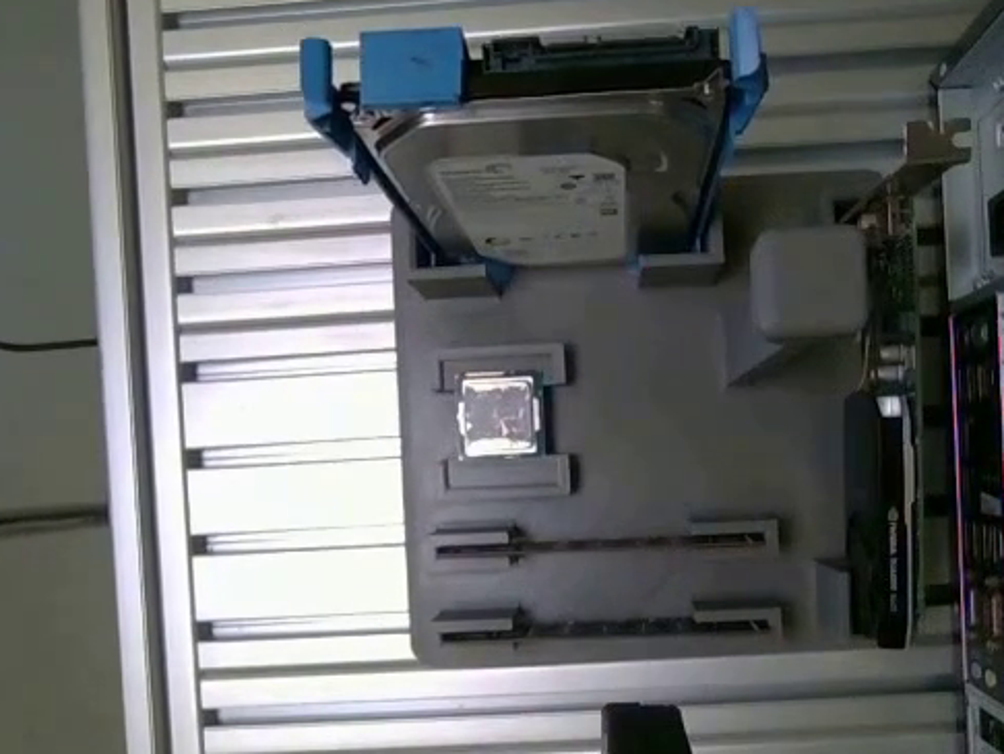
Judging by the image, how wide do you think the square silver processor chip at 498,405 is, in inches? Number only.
1.4
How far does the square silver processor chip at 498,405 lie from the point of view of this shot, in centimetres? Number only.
34.1
